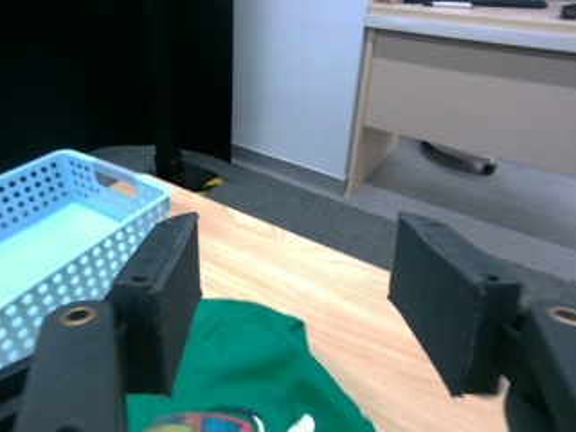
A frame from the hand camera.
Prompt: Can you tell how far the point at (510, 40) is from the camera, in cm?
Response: 109.6 cm

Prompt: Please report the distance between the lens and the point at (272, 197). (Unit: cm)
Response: 161.7 cm

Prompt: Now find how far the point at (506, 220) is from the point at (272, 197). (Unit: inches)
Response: 35.5 in

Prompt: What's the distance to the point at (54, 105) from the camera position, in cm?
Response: 113.6 cm

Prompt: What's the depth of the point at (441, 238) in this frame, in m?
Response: 0.090 m

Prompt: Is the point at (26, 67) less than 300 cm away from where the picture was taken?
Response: Yes

